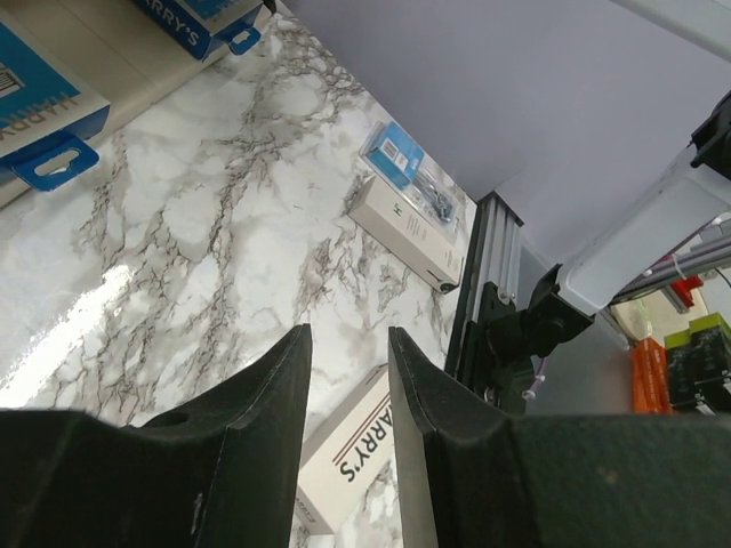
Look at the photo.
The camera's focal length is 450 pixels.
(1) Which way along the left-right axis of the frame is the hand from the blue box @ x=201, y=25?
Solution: Right.
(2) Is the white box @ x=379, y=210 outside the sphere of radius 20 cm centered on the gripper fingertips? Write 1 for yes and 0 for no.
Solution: 1
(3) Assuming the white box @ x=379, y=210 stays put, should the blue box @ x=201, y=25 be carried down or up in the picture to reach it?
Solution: Down.
